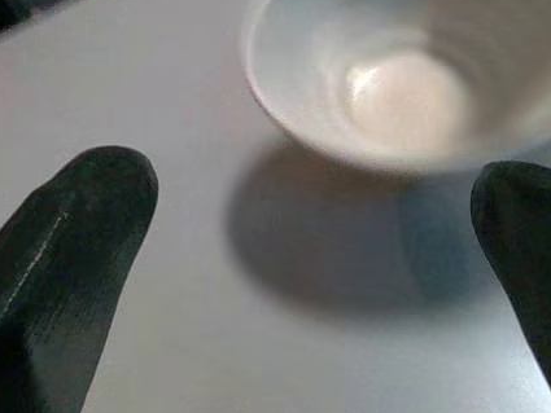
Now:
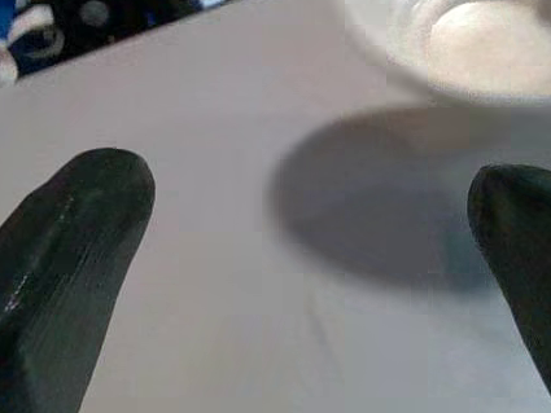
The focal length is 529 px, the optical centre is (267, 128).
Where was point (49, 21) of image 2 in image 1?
out of view
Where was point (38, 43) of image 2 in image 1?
out of view
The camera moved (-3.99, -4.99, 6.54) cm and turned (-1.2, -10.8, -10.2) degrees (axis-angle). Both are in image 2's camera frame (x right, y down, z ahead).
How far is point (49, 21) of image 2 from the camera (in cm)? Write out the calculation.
In image 1: out of view, so can't triangulate
Estimated depth ≈ 70.9 cm
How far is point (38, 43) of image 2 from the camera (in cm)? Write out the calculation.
In image 1: out of view, so can't triangulate
Estimated depth ≈ 70.0 cm
